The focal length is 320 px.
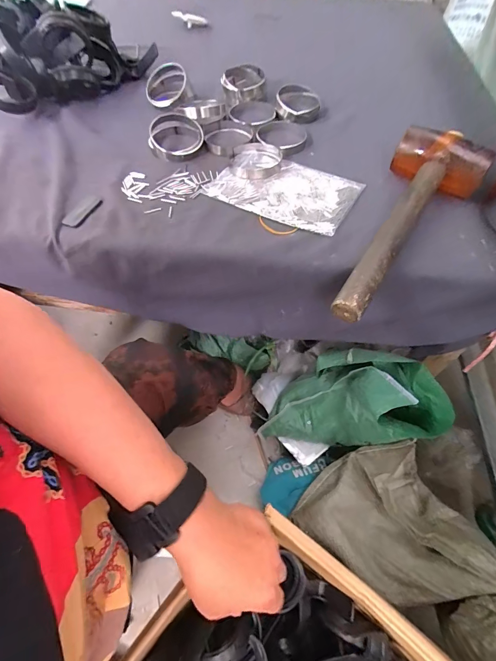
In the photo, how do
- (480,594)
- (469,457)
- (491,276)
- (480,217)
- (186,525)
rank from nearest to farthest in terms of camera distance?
1. (186,525)
2. (491,276)
3. (480,217)
4. (480,594)
5. (469,457)

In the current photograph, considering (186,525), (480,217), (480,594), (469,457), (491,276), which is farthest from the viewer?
(469,457)

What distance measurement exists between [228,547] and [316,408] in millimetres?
347

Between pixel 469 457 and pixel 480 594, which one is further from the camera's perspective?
pixel 469 457

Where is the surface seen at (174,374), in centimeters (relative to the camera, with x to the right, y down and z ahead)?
(-7.9, 4.8, 35.0)

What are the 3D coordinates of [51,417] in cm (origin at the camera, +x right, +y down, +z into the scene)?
(-13.4, 5.9, 22.2)

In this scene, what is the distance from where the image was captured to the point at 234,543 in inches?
10.07

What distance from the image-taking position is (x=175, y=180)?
1.361 ft

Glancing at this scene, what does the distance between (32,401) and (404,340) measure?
0.411 metres

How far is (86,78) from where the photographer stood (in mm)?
479

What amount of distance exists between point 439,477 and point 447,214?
0.514 meters

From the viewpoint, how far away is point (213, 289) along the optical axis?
1.304 ft

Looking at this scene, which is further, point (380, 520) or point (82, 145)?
point (380, 520)

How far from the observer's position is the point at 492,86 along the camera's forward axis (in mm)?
577

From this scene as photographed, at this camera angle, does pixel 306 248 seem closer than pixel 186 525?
No

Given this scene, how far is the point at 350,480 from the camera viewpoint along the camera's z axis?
53.0 centimetres

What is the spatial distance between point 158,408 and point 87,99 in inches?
20.15

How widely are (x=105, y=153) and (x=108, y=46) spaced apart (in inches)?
10.26

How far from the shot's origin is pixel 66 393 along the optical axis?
22.4cm

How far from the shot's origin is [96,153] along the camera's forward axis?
43.4 centimetres

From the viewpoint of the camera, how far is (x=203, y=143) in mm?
445

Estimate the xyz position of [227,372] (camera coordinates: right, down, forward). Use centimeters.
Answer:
(-3.4, 7.2, 55.3)

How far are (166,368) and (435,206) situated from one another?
14.32 inches
